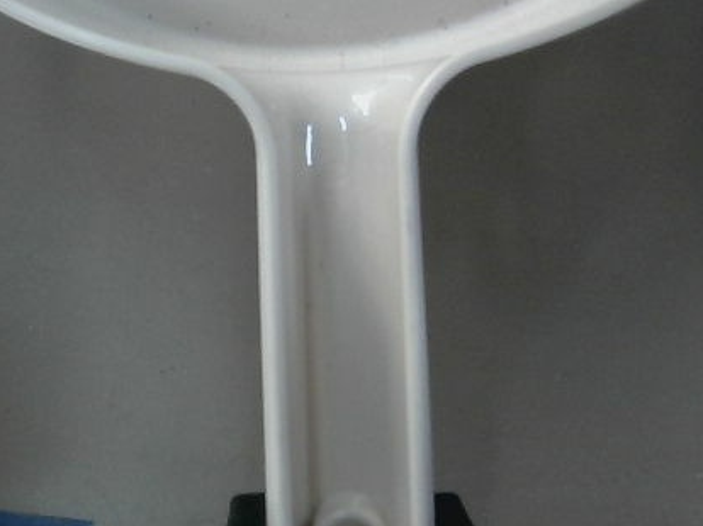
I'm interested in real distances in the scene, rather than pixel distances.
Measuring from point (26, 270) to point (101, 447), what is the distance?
0.061 m

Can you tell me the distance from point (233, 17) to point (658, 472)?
18.6 cm

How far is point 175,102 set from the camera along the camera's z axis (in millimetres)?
235

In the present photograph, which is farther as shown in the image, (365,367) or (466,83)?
(466,83)

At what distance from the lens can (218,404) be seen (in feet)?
0.805

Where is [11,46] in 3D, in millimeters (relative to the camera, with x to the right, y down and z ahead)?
(-103, -66, 231)

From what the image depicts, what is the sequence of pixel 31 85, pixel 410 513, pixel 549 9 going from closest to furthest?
pixel 410 513
pixel 549 9
pixel 31 85

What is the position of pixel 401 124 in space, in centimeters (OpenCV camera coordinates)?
(1.0, -2.7, 15.6)

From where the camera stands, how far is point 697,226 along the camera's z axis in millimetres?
245

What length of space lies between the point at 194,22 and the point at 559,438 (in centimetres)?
16.4

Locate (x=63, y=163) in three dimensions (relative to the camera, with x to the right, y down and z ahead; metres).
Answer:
(-0.088, -0.031, 0.236)

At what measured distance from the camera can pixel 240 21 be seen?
19.9 centimetres

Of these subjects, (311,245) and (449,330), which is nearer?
(311,245)

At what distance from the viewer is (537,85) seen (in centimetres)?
23.9

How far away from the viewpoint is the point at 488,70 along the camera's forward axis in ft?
0.781

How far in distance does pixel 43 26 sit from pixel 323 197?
0.233 ft

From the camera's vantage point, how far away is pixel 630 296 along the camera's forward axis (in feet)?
0.809

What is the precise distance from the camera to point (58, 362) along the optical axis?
9.53 inches

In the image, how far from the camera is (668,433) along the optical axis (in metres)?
0.251

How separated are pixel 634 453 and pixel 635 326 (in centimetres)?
4.0

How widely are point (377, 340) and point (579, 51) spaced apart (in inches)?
5.20

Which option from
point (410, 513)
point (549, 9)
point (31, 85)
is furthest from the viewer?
point (31, 85)

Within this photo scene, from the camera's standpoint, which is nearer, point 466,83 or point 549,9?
point 549,9
